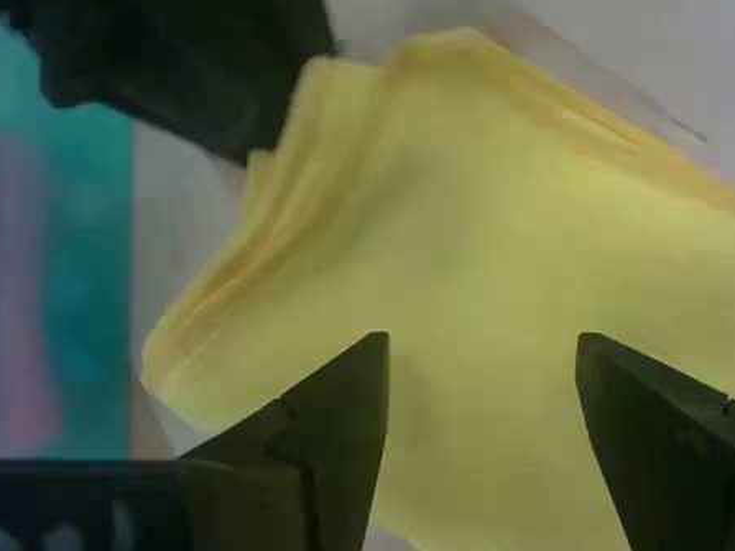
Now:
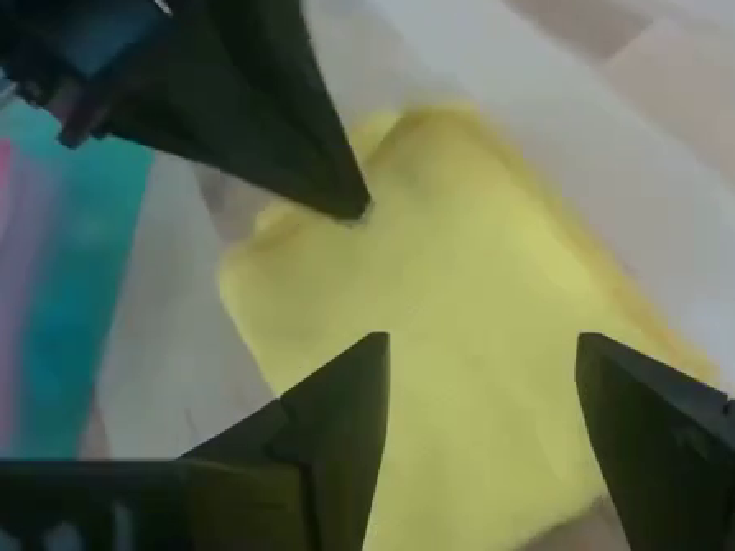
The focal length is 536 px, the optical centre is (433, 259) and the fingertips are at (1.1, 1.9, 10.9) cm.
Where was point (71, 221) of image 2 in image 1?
[64, 195]
